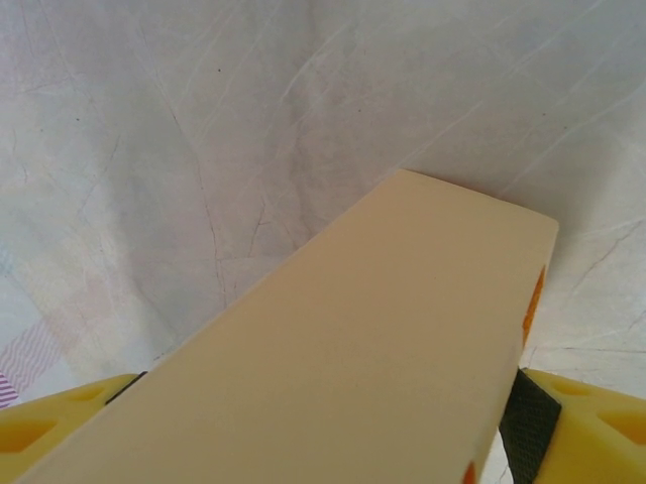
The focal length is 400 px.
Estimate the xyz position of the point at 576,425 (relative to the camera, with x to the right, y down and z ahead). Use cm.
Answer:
(4.2, 3.0, 6.4)

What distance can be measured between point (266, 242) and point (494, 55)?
0.295 ft

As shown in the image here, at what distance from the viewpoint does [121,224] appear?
0.174 metres

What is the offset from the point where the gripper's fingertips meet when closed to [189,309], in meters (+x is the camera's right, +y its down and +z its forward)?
(-0.063, -0.004, 0.097)

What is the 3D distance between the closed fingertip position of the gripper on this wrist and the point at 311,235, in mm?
53

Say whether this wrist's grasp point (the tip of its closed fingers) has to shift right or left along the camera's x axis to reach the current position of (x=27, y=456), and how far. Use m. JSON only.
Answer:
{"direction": "left", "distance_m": 0.045}

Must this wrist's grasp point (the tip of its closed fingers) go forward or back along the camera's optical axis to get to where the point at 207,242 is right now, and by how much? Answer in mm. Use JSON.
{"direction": "forward", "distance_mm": 63}

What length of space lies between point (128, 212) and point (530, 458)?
0.528 ft

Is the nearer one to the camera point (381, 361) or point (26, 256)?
point (381, 361)

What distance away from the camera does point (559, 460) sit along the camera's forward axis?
0.069 meters

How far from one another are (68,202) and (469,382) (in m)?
0.188

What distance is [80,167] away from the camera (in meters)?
0.163

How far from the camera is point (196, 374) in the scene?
0.064 meters

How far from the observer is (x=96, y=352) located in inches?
10.94

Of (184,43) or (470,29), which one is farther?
(184,43)

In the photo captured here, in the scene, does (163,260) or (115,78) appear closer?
(115,78)

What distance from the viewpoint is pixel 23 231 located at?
21.8 cm

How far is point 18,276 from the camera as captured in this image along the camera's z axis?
25.9 cm

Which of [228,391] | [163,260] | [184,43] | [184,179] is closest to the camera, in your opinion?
[228,391]

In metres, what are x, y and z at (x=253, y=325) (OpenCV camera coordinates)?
(-0.011, 0.015, 0.071)

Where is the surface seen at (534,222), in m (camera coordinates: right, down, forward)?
(0.050, -0.005, 0.090)

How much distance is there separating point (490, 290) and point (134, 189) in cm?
13.6

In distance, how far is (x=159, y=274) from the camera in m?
0.184

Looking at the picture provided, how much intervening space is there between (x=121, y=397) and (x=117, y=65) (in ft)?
0.353

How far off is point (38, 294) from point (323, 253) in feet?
0.862

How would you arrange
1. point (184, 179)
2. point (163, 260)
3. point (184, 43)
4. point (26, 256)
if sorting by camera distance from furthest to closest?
point (26, 256) > point (163, 260) > point (184, 179) > point (184, 43)

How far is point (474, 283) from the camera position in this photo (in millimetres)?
76
